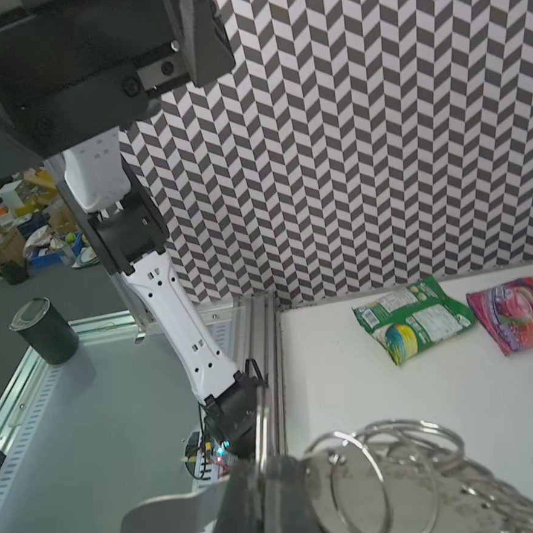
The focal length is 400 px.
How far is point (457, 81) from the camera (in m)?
0.58
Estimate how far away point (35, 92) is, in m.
0.17
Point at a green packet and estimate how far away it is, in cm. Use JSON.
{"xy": [412, 319], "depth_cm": 69.3}
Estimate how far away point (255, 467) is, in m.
0.09
